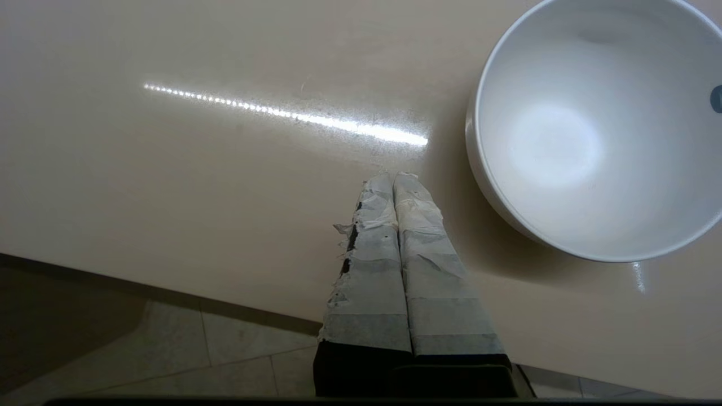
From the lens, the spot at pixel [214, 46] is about 0.21 m away.
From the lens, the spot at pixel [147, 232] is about 0.21 m away.
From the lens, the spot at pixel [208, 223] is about 0.21 m away.
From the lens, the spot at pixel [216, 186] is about 0.21 m away.
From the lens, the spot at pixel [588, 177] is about 0.19 m away.
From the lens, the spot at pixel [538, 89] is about 0.19 m away.
